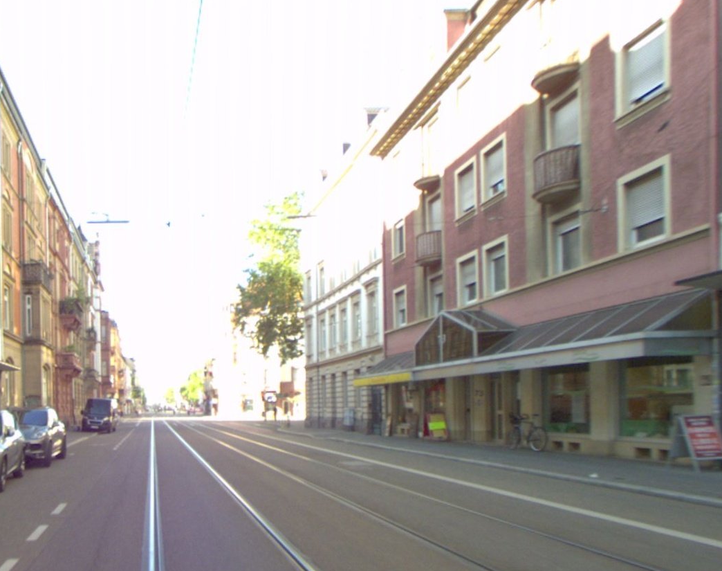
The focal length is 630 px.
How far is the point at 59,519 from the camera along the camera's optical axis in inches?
327

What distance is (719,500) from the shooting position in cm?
1175

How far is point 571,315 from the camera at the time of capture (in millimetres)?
19605

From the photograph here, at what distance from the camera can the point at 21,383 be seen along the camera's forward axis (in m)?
28.0

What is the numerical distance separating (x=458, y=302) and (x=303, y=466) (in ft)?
35.3

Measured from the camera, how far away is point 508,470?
16.0 metres

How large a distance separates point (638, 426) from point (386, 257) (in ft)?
55.4

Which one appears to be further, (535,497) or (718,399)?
(718,399)

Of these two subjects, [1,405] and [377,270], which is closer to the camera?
[1,405]

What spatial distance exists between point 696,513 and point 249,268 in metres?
45.3

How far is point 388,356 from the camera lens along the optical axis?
31.9 metres

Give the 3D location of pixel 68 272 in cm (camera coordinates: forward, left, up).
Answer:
(4510, 2200, 163)

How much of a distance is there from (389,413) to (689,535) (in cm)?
2271

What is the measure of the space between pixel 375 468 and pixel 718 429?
666 centimetres

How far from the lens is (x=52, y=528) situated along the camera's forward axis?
760 cm

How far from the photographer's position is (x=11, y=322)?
2734 centimetres

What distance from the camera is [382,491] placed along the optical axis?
1235 cm

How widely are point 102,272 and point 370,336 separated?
5143 centimetres

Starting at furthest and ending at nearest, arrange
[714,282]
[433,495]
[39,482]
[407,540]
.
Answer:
[714,282], [39,482], [433,495], [407,540]

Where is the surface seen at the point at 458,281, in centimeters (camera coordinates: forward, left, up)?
(2576, -315, 0)

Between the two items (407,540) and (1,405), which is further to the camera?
(1,405)

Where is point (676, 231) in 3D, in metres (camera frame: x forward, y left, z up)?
(16.65, -6.18, 0.89)

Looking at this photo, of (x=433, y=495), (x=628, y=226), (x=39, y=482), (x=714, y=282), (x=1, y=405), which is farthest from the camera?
(x=1, y=405)
